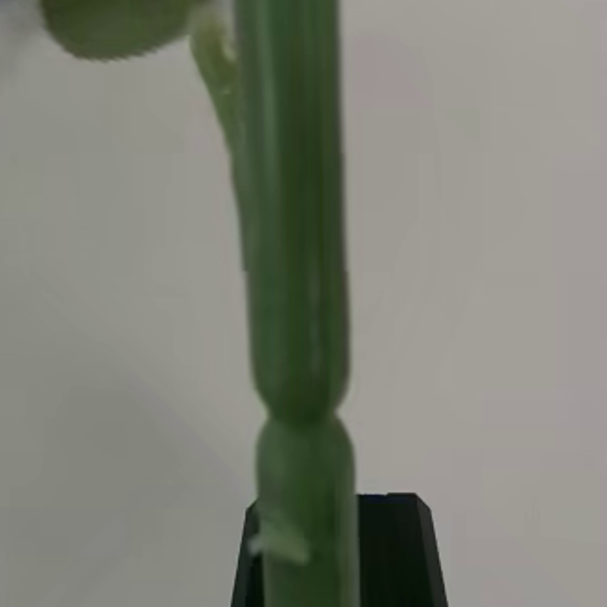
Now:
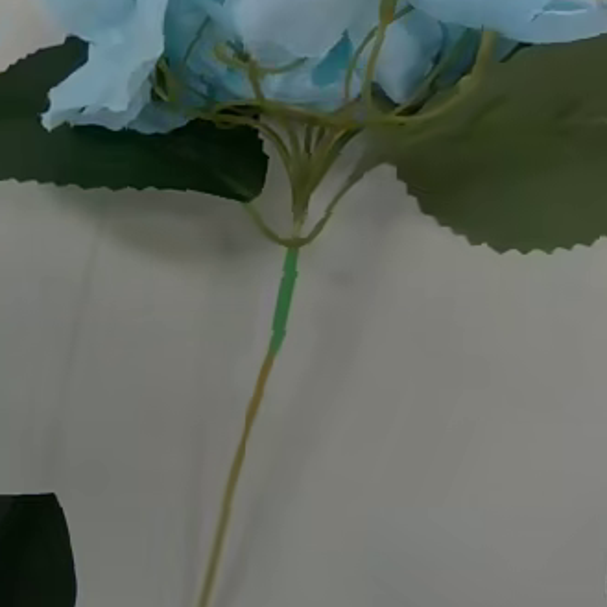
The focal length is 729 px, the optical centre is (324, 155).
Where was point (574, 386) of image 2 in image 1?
[94, 155]
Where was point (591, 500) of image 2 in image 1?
[82, 238]
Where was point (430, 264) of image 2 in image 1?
[41, 62]
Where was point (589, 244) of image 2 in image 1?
[126, 58]
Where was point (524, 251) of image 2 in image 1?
[91, 59]
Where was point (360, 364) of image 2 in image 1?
out of view
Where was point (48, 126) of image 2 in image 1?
out of view
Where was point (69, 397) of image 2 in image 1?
out of view
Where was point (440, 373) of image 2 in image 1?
[25, 136]
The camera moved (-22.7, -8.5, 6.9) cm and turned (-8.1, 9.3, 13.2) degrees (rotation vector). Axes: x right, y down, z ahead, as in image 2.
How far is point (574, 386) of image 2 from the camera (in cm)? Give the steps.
Match in image 1: (94, 155)
Lens distortion: small
With the camera's turn undone = (94, 155) rotated by (8.1, -9.3, -13.2) degrees = (-51, 119)
Disparity in x = -51 − 574 = -625 px
Pixels from centre = -51 − 324 = -375 px
Depth = (focal length × move right − pixels from centre × move ahead) ÷ disparity = (729 × (-22.7) − (-375) × 6.9) ÷ (-625) = (-16548.3 − (-2587.5)) ÷ (-625) = -13960.8 ÷ (-625) = 22.3 cm
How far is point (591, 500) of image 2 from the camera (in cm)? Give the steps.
Match in image 1: (82, 238)
Lens distortion: small
With the camera's turn undone = (82, 238) rotated by (8.1, -9.3, -13.2) degrees = (-38, 208)
Disparity in x = -38 − 591 = -629 px
Pixels from centre = -38 − 324 = -362 px
Depth = (focal length × move right − pixels from centre × move ahead) ÷ disparity = (729 × (-22.7) − (-362) × 6.9) ÷ (-629) = (-16548.3 − (-2497.8)) ÷ (-629) = -14050.5 ÷ (-629) = 22.3 cm
